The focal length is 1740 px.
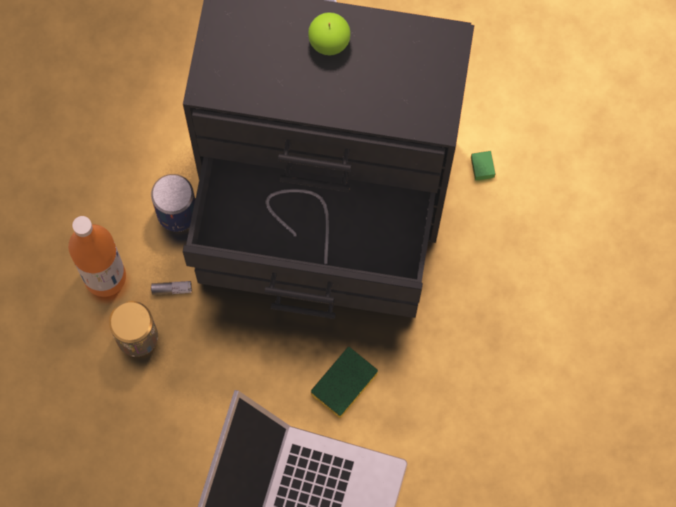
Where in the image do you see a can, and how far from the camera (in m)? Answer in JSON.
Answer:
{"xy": [133, 328], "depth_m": 2.943}

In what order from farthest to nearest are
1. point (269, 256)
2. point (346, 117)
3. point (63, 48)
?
point (63, 48) > point (269, 256) > point (346, 117)

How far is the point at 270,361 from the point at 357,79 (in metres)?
0.615

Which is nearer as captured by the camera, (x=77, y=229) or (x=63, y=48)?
(x=77, y=229)

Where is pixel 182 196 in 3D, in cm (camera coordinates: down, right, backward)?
(-9.9, -26.9, -301.1)

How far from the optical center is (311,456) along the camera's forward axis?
298.0 centimetres

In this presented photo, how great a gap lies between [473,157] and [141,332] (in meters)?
0.680

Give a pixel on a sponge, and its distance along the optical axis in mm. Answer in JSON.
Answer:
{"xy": [343, 382], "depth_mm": 3004}

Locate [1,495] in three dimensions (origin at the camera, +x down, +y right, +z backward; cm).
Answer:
(41.4, -57.6, -297.1)

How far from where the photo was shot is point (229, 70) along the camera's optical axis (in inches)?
104.67

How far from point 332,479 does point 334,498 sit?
1.25 inches

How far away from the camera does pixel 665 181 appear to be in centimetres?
314.1

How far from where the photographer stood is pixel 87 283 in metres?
3.010

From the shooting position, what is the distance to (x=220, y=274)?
2.987 m

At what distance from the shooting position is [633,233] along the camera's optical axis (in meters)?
3.112

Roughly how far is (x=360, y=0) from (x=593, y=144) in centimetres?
51.0

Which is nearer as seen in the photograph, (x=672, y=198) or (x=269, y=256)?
(x=269, y=256)

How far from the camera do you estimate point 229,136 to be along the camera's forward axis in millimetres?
2714

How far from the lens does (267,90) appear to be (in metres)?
2.650
